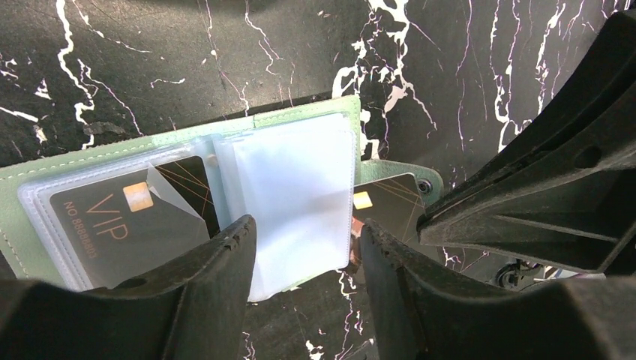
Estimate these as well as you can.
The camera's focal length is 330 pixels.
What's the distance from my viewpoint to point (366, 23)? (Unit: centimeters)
16.5
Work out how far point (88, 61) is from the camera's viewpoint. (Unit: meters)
0.114
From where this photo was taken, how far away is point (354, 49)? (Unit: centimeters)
16.7
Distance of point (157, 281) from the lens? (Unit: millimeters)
72
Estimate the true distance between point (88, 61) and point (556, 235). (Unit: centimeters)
21.2
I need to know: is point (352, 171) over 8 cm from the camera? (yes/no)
yes
